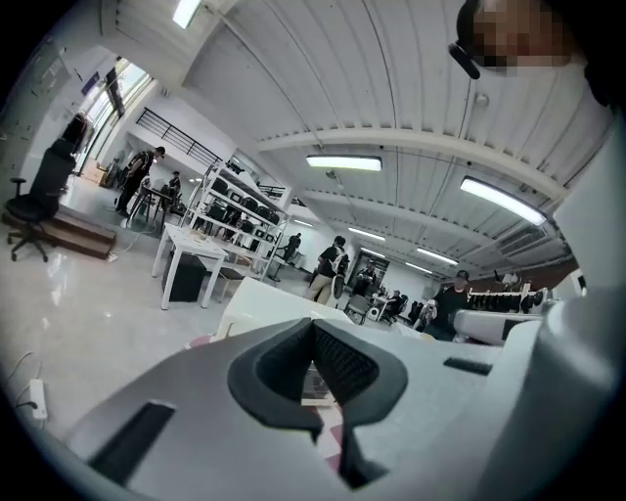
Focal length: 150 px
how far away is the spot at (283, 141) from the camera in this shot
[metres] Roughly 2.26 metres.
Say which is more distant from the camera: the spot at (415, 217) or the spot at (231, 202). The spot at (415, 217).
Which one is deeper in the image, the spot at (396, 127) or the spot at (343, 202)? The spot at (343, 202).
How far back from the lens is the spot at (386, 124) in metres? Roughly 1.34 metres.
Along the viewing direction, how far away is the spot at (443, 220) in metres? Roughly 2.52 metres.
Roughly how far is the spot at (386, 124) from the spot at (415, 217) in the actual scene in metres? Roughly 2.22 metres.
